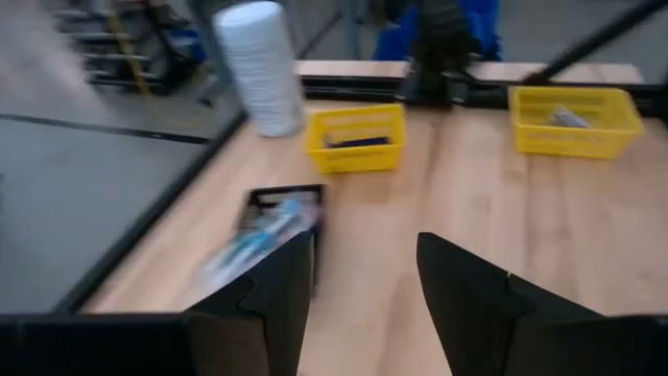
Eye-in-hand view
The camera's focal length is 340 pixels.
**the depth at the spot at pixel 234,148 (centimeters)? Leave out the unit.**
64.1

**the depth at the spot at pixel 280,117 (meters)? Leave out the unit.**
0.621

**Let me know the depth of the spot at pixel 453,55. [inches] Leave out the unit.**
23.2

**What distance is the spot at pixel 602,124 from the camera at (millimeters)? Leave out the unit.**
519

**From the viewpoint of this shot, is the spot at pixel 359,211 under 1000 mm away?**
yep

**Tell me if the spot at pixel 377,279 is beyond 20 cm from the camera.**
yep

